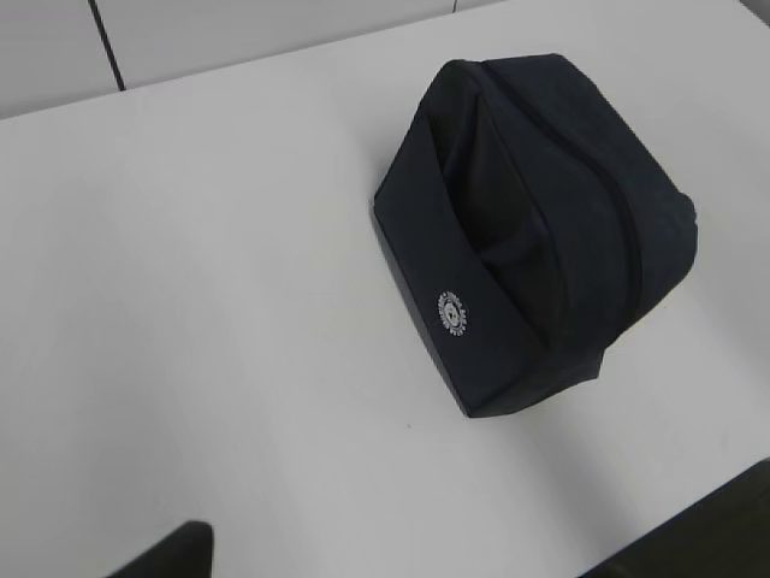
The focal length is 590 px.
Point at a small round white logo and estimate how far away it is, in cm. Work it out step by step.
Position in the image: (454, 311)
Opposite edges: (442, 293), (462, 334)
Apparent size = sqrt((462 - 442)^2 + (334 - 293)^2) = 46 px
Physical size: about 3.3 cm
Distance = focal length * physical size / apparent size = 590 * 3.3 / 46 = 42.3 cm
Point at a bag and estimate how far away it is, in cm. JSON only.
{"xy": [540, 229], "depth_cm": 33.1}
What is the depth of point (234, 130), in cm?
53.2
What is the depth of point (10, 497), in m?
0.396
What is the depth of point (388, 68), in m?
0.578
